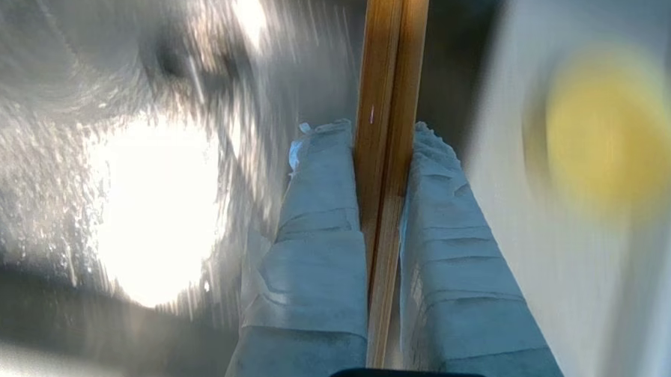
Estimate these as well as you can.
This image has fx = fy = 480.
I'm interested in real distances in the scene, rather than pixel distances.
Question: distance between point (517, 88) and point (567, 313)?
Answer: Approximately 18.6 centimetres

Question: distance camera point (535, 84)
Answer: Approximately 39.4 centimetres

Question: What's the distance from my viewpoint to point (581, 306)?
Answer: Approximately 39.6 centimetres

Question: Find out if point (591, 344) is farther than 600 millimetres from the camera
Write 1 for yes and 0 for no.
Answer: 0

